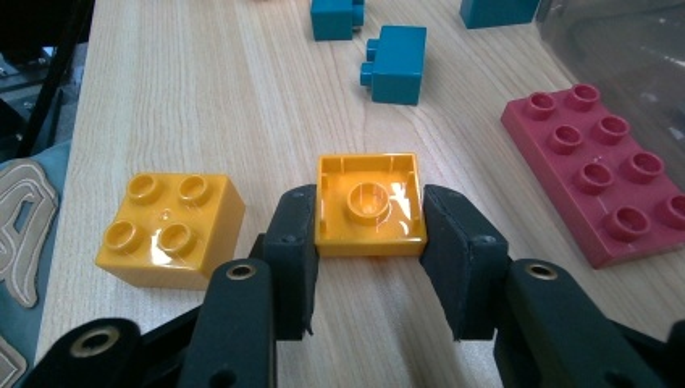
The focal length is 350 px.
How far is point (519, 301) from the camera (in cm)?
6.2
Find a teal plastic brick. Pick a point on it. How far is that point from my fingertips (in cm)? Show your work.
Where the fingertips would meet: pixel (368, 220), depth: about 11.2 cm
Teal plastic brick: pixel (396, 52), depth: about 13.9 cm
Forward = object depth - fingertip depth = 13.9 - 11.2 = 2.7 cm
Right of the fingertips: about 1.3 cm
Down from the fingertips: about -6.5 cm
Straight-line distance = sqrt(forward^2 + right^2 + down^2) = sqrt(2.7^2 + 1.3^2 + (-6.5)^2) = 7.2 cm
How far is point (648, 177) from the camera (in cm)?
10.3
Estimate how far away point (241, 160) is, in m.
0.135
